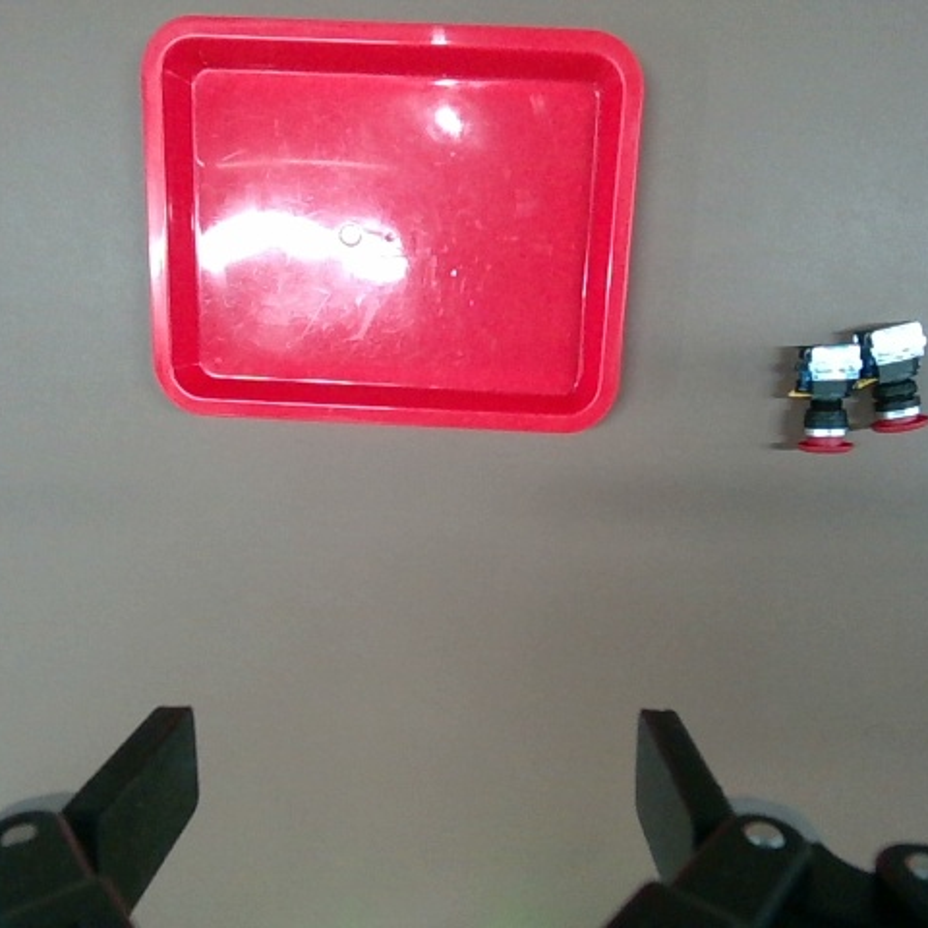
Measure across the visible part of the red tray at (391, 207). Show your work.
Actual span ~ 33.3 cm
Opposite edges: (149, 213), (628, 233)
Span in pixels = sqrt((628 - 149)**2 + (233 - 213)**2) = 479 px
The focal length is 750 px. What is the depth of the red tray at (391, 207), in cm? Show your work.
Depth = focal length * actual span / span in pixels = 750 * 33.3 / 479 = 52.1 cm
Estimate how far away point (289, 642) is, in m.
0.617
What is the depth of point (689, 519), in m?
0.584
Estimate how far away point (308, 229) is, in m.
0.542
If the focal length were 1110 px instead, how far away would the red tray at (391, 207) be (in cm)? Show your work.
Depth = focal length * actual span / span in pixels = 1110 * 33.3 / 479 = 77.2 cm
